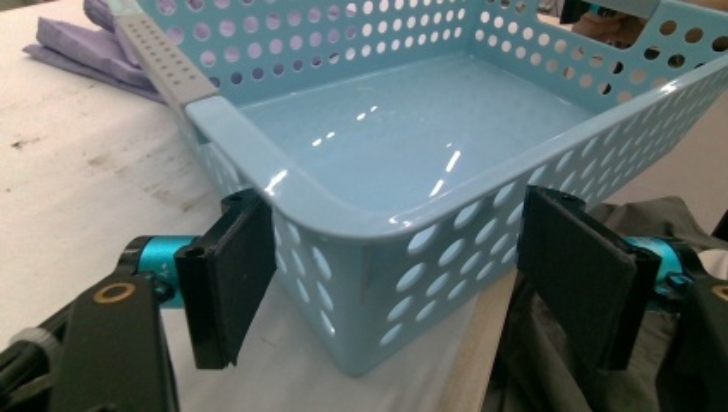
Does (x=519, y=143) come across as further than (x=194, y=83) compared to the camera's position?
Yes

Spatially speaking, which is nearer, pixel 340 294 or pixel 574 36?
pixel 340 294

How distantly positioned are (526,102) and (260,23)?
212 millimetres

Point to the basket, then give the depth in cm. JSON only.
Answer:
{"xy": [387, 121], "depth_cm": 26.3}

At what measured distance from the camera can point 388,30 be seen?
0.992 ft

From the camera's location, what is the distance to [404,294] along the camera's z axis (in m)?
0.097

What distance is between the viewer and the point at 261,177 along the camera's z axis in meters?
0.081

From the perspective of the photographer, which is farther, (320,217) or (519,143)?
(519,143)

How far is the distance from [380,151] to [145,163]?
0.136 metres

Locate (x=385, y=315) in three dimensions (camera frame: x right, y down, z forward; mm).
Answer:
(6, 31, 107)

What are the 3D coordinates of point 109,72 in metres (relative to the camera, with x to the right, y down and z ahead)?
(-0.185, -0.096, 0.267)

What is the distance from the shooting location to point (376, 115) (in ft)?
0.876

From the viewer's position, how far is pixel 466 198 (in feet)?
0.267

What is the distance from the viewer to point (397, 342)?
133mm

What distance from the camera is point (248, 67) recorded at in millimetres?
252

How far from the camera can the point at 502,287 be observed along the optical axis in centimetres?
16.6

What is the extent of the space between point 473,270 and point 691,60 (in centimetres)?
24.8

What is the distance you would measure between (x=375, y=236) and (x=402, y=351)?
3.37 inches
